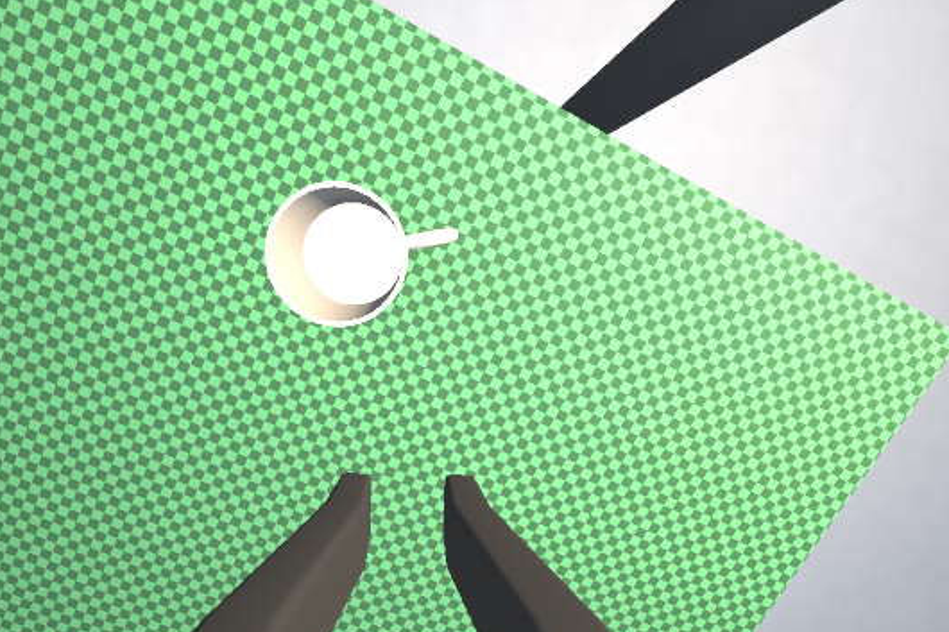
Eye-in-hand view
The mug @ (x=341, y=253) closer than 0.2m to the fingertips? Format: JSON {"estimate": false}
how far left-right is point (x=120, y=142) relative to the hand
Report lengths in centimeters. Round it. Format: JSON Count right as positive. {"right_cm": -22}
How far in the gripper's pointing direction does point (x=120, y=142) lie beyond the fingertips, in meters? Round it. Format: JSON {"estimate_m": 0.32}
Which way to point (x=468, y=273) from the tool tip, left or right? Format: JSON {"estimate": "right"}
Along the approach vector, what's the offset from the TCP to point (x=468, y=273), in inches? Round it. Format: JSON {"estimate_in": 13}
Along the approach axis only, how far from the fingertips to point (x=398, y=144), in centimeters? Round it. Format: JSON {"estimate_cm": 32}
